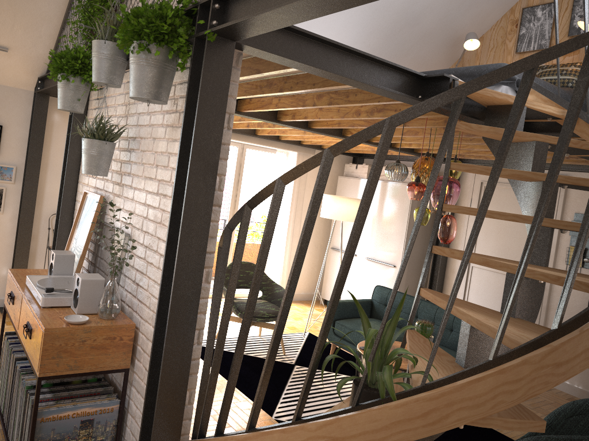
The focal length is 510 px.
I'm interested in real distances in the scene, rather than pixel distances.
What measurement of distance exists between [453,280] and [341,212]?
1.93 m

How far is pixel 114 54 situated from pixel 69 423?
76.4 inches

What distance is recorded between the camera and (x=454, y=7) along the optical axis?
239 inches

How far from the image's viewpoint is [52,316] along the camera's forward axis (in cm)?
253

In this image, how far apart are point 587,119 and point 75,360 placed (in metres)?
3.16

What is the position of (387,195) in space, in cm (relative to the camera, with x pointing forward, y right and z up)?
(696, 128, 5)

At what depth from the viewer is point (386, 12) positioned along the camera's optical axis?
231 inches

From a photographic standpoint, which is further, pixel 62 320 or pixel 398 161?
pixel 398 161

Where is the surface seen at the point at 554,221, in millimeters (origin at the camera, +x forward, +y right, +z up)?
(2377, 1211, -105)

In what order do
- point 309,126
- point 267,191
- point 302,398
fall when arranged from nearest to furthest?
point 302,398
point 267,191
point 309,126

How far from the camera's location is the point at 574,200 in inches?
218

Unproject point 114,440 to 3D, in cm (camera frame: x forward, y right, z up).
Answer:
(263, -93, -125)

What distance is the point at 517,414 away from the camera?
5.73 feet

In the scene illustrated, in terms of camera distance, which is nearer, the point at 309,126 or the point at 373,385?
the point at 373,385

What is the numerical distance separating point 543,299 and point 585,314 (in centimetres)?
432

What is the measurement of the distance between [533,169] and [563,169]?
3.16 metres

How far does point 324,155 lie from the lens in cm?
190

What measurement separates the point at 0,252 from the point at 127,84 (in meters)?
3.35

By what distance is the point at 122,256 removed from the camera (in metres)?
2.84

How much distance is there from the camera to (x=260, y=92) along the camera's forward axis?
3.62m

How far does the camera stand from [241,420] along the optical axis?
12.3 feet

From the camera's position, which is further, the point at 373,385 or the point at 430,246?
the point at 430,246

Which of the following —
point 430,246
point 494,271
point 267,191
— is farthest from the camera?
point 494,271
